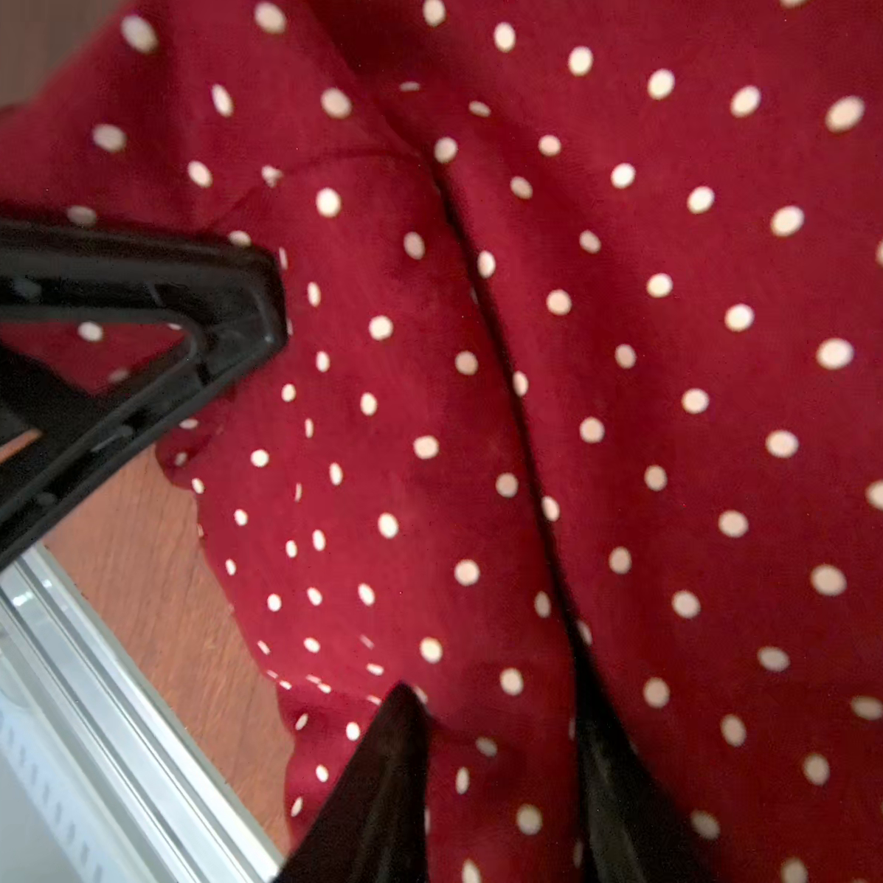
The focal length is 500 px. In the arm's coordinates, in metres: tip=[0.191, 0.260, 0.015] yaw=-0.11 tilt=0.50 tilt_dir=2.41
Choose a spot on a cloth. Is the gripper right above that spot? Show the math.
Cloth: at (754, 294)
Going straight down, the gripper lands at: (508, 719)
Offset right in the picture ≈ 0.036 m
Offset up in the picture ≈ 0.073 m
Picture right, in the arm's axes = (cos(yaw), sin(yaw)) = (cos(-0.11), sin(-0.11)) = (0.994, -0.110)
Picture up, in the arm's axes = (-sin(yaw), cos(yaw)) = (0.110, 0.994)
Move = offset right × picture right + offset up × picture up = 0.036 × (0.994, -0.110) + 0.073 × (0.110, 0.994) = (0.044, 0.069) m
New position = tip + move = (0.191, 0.260) + (0.044, 0.069) = (0.235, 0.329) m
Distance to move = √(0.044² + 0.069²) = 0.082 m
Lined up (within 0.02 m)? 0.082 ≥ 0.02, so no
